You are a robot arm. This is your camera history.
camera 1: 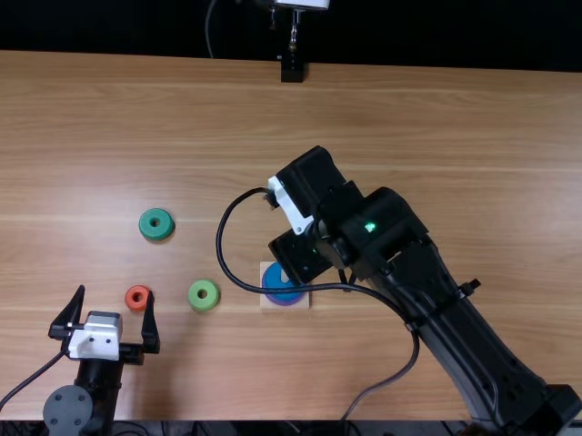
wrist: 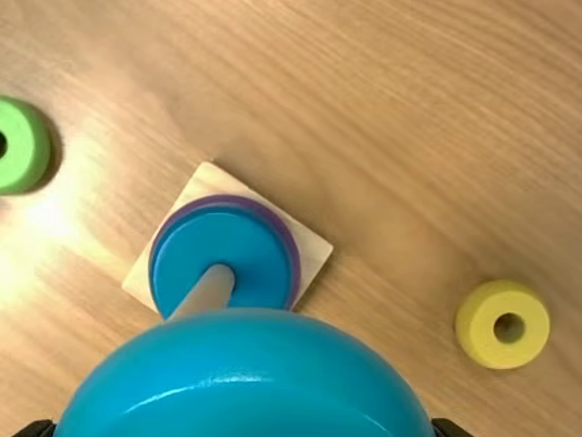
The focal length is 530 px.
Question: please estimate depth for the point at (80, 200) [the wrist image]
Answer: 292 millimetres

